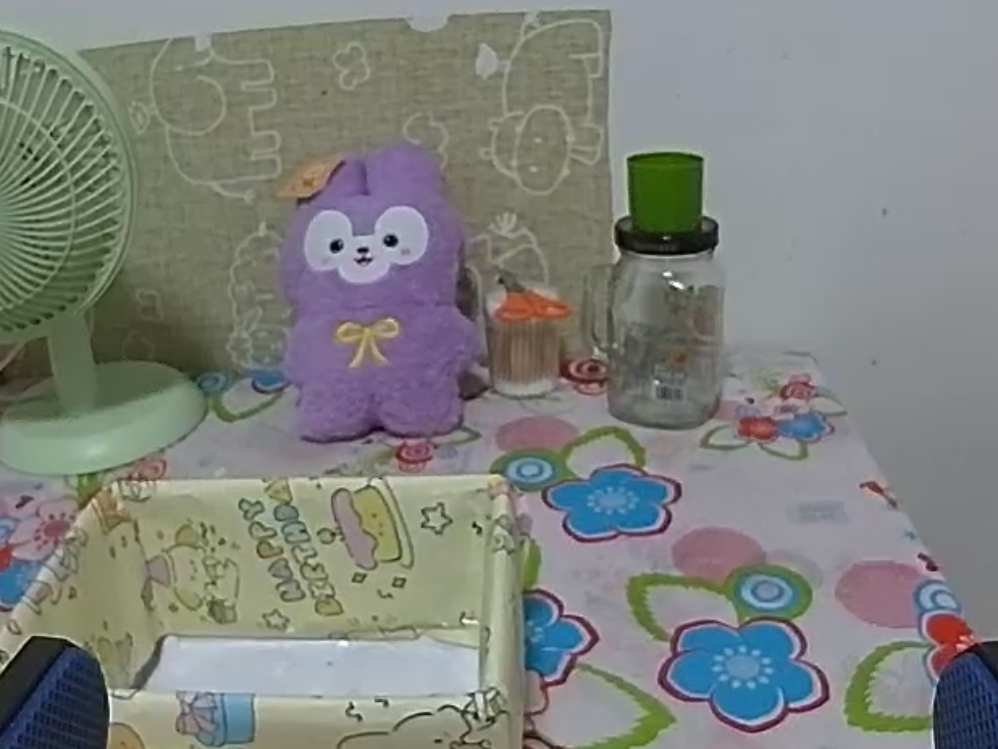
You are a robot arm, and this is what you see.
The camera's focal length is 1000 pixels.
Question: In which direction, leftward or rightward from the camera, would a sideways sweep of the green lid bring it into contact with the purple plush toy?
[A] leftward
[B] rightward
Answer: [A] leftward

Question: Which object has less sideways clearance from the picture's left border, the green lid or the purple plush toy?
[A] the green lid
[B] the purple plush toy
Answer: [B] the purple plush toy

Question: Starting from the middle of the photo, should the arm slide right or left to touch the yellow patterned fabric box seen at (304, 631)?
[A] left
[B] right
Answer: [A] left

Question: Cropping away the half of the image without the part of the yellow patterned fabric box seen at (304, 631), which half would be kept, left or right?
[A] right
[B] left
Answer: [B] left

